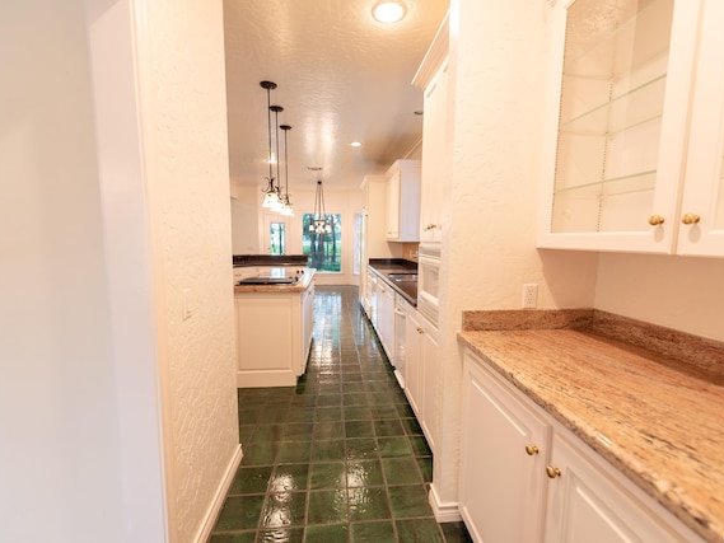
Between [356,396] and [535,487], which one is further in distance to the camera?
[356,396]

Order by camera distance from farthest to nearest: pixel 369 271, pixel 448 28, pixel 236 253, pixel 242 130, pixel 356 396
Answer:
pixel 236 253, pixel 369 271, pixel 242 130, pixel 356 396, pixel 448 28

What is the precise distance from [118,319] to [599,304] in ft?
6.47

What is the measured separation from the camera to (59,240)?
1.12 meters

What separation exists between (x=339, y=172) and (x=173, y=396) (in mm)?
5838

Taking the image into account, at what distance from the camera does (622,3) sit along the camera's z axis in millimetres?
1188

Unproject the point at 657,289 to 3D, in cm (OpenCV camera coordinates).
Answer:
(117, 7, 123)

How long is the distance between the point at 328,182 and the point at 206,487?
6786 millimetres

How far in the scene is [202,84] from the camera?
1.38 metres

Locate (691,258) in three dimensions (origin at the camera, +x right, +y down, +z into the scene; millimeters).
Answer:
(1192, -46, 1127)

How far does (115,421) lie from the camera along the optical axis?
3.92 ft

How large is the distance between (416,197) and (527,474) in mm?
3593

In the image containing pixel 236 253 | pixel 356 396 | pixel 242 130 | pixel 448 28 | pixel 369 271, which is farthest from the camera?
pixel 236 253

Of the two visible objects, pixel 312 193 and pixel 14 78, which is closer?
pixel 14 78

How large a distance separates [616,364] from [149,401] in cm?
159

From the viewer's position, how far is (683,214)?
2.82 feet

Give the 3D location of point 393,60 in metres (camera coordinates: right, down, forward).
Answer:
(0.25, -1.64, 2.40)

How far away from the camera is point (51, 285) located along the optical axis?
1135 mm

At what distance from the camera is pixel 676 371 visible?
3.42 ft

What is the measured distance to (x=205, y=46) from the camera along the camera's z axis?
1.40 metres

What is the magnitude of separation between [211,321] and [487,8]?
1849 millimetres

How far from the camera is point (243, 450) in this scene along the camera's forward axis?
201 cm
